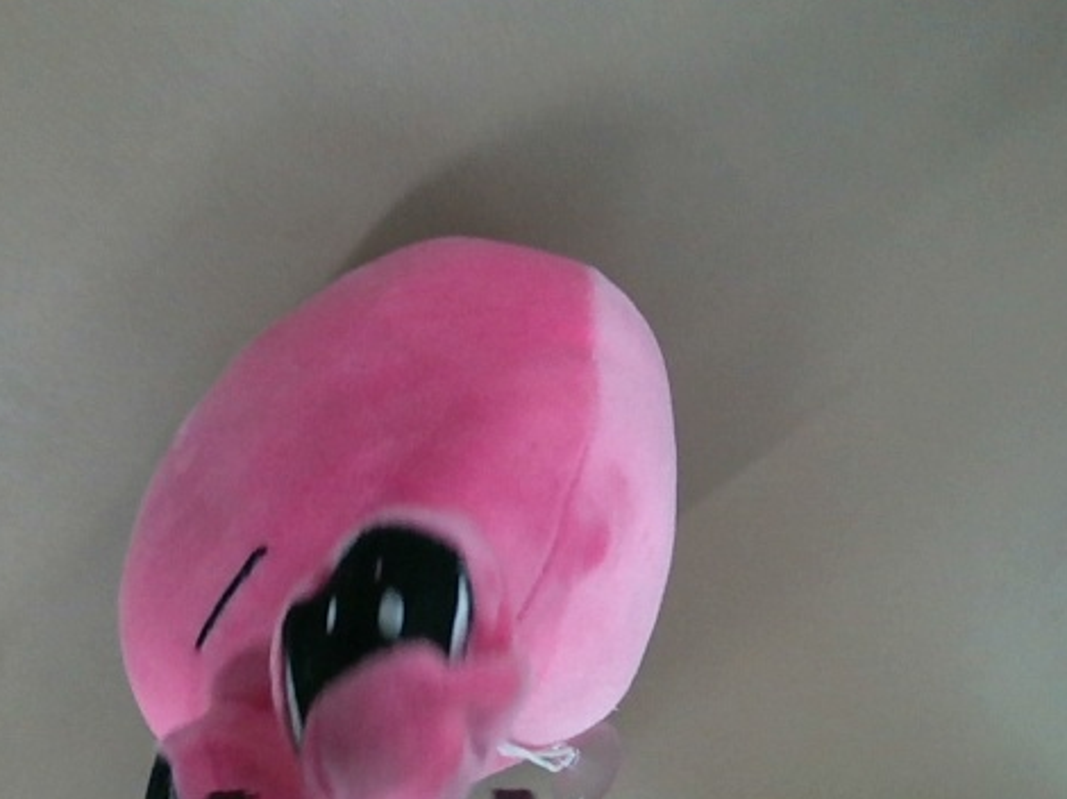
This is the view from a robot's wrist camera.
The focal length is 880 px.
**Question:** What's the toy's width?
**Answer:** 159 millimeters

